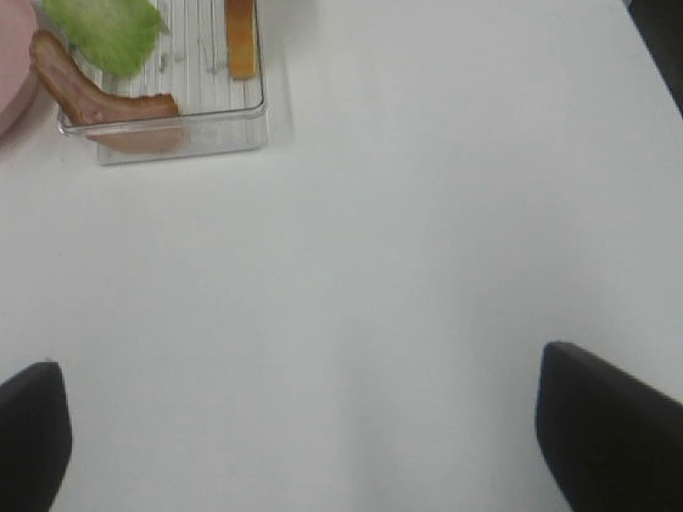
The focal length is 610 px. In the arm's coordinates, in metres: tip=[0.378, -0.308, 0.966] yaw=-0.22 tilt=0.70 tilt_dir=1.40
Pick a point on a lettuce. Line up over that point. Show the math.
Lettuce: pixel (94, 3)
Where the gripper would land: (299, 431)
Error right in the picture ≈ -0.140 m
Error up in the picture ≈ 0.283 m
Picture right, in the arm's axes = (cos(yaw), sin(yaw)) = (cos(-0.22), sin(-0.22)) = (0.976, -0.218)
Picture up, in the arm's axes = (-sin(yaw), cos(yaw)) = (0.218, 0.976)
Move = error right · picture right + error up · picture up = -0.140 · (0.976, -0.218) + 0.283 · (0.218, 0.976) = (-0.075, 0.307) m
Goal = tip + move = (0.378, -0.308) + (-0.075, 0.307) = (0.303, -0.001) m
Length of the move = √((-0.075)² + 0.307²) = 0.316 m
Lined up to begin with (within 0.02 m)? 0.316 ≥ 0.02, so no
